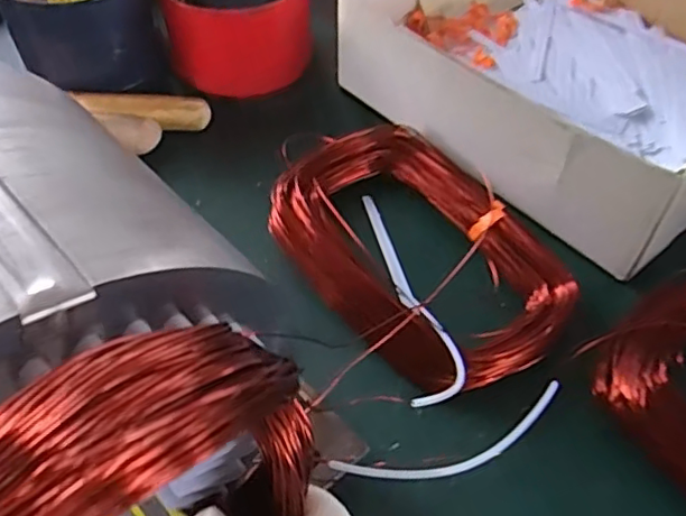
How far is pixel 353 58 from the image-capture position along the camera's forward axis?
462mm

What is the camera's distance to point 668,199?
323 millimetres

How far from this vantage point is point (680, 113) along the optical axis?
40.3 centimetres

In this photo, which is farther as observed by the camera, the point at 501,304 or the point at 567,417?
the point at 501,304

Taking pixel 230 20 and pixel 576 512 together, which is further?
pixel 230 20

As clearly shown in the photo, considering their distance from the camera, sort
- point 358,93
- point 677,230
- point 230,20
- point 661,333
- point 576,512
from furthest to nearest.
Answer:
point 358,93 > point 230,20 > point 677,230 > point 661,333 > point 576,512

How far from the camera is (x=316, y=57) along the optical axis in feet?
1.58

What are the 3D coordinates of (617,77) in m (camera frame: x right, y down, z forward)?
(0.172, -0.113, 0.421)

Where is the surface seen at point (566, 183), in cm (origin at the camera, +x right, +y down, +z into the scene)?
(12.0, -4.0, 36.1)

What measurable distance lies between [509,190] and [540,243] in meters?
0.04

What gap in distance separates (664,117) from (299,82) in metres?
0.24

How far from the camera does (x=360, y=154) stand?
16.18 inches

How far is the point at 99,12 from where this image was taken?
42.1 centimetres

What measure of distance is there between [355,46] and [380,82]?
29mm

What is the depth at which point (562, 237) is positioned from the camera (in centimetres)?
38.8

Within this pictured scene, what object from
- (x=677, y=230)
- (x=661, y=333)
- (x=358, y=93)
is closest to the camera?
(x=661, y=333)

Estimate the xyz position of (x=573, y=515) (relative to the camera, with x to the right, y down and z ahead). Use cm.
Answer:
(10.2, 11.4, 29.7)

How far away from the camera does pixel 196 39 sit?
0.45m

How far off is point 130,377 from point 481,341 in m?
0.23

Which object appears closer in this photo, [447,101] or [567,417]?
[567,417]

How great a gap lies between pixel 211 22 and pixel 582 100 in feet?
0.79

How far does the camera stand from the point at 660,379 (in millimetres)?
322

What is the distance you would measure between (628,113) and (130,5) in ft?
1.05
